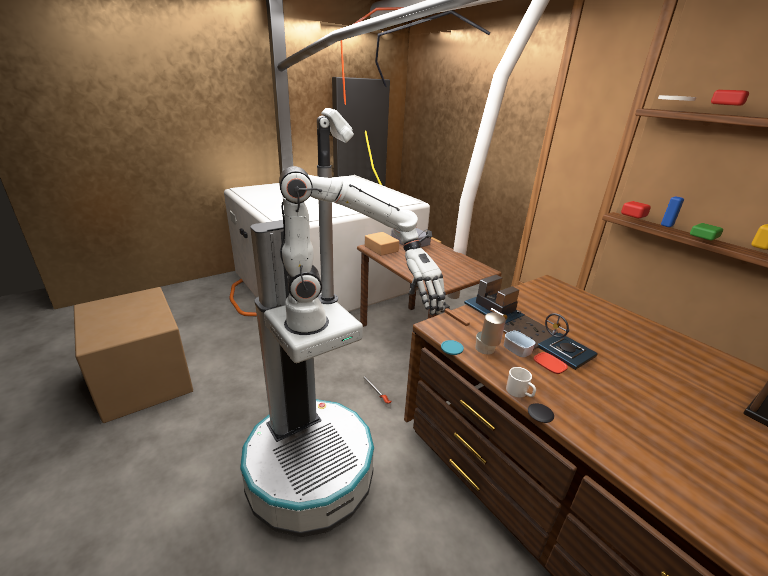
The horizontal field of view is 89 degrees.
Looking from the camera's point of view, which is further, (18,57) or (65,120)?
(65,120)

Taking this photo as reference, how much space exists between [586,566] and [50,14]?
4.287 metres

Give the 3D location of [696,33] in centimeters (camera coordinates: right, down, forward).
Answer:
(177.9, -144.9, 223.3)

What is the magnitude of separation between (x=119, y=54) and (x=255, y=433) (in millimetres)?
2957

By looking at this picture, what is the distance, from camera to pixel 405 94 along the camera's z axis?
4.456 metres

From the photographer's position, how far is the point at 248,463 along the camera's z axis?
5.940 feet

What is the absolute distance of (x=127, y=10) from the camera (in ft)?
9.339

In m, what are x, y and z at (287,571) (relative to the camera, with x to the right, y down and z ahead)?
(-0.408, 1.198, 1.658)

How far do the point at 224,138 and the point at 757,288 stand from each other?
4073 millimetres

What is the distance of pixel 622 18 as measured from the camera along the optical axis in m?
2.547

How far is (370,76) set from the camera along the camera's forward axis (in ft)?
13.538

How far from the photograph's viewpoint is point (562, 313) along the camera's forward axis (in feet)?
7.064

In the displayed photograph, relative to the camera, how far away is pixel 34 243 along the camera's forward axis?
10.105ft

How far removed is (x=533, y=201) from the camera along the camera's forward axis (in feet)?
11.108

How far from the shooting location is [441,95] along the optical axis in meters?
4.023

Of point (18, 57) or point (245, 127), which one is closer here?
point (18, 57)

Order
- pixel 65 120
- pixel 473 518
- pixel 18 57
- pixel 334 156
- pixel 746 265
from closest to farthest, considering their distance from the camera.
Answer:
pixel 473 518 → pixel 746 265 → pixel 18 57 → pixel 65 120 → pixel 334 156

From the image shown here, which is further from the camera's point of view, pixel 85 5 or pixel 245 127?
pixel 245 127

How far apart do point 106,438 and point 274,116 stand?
295.6cm

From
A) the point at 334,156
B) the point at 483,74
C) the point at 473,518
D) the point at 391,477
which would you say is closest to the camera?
the point at 473,518

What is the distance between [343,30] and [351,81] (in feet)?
4.492

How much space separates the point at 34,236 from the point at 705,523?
4274 millimetres

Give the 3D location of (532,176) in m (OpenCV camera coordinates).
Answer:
(1.288, -0.967, 3.402)
